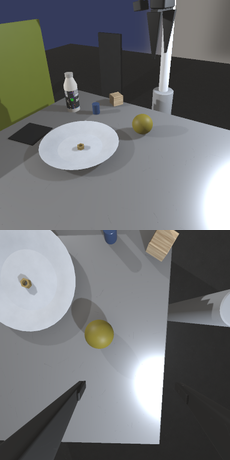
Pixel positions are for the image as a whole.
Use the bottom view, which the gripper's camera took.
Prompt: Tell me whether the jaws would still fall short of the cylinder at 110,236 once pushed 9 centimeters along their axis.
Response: Yep

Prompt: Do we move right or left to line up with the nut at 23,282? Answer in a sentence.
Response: In the photo, the nut at 23,282 is found to the left of the gripper.

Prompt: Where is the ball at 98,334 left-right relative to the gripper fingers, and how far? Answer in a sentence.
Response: Relative to the jaws, the side-to-side position of the ball at 98,334 is 5.1 centimeters left.

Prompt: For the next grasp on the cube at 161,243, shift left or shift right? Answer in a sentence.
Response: To grasp the cube at 161,243, the jaws have to slide right.

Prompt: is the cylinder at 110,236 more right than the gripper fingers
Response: Nope

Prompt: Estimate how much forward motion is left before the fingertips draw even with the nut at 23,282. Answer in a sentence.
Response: The forward distance from the fingertips along the gripper's axis to the nut at 23,282 is 23.4 centimeters.

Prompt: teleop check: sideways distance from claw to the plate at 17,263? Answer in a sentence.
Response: The lateral offset of the plate at 17,263 from the gripper fingertips is 24.6 centimeters left.

